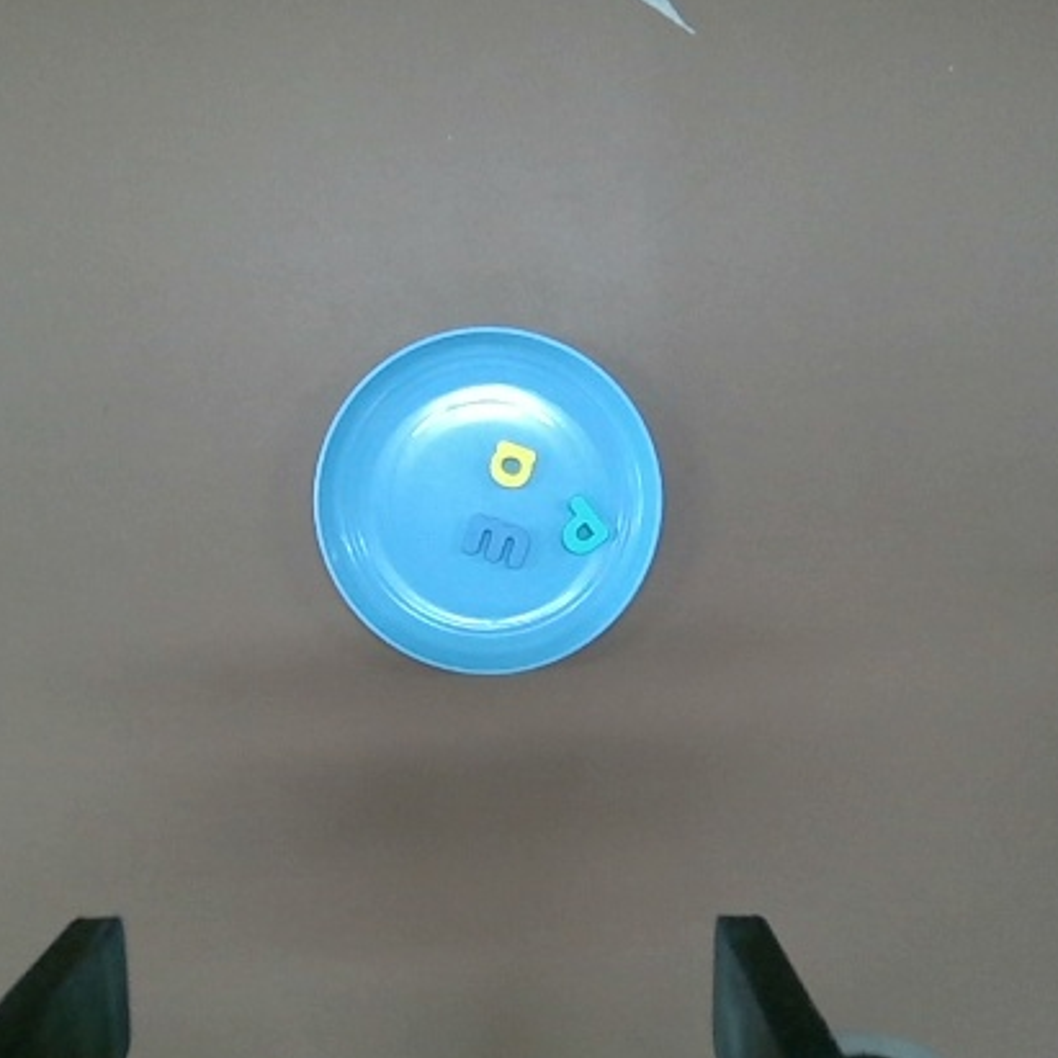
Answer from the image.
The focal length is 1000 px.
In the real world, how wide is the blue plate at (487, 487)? 19.6 centimetres
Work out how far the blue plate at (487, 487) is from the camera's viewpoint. 58.3 centimetres
